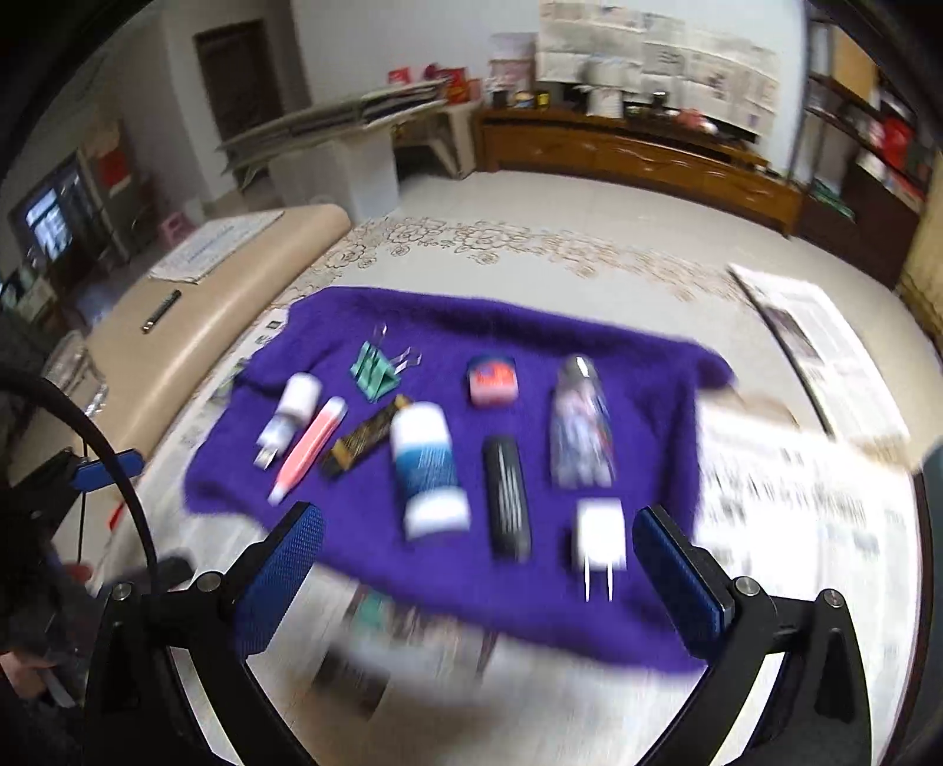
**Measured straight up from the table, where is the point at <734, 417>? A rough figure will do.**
0.00m

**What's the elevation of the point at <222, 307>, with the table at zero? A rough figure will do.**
0.04m

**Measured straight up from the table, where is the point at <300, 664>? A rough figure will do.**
0.00m

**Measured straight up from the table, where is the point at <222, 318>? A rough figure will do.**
0.03m

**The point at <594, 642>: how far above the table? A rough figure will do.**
0.04m

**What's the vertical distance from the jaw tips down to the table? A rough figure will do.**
0.09m

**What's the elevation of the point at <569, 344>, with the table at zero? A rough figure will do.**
0.02m

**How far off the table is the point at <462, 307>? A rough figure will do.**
0.03m

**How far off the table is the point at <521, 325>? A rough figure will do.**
0.03m

